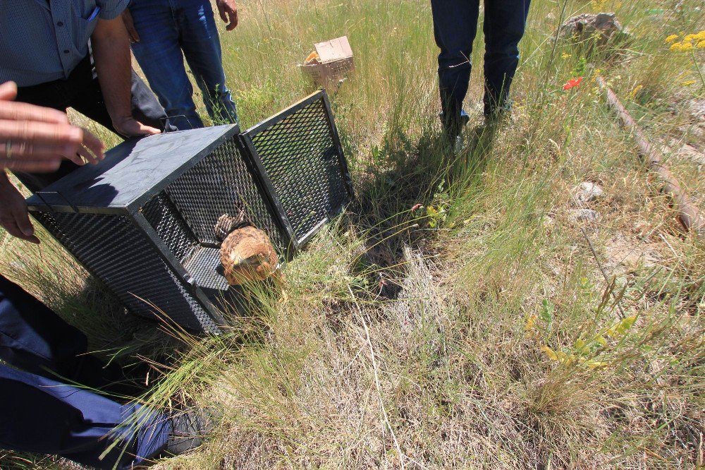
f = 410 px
To grasp the shoe at pixel (187,431), what opening width is needed? (Unit: millimeters)
Answer: The shoe at pixel (187,431): about 92 millimetres.
how far away is the shoe at pixel (187,431) from the camera in this shot
(Unit: millimeters)
Answer: 935 millimetres, roughly.
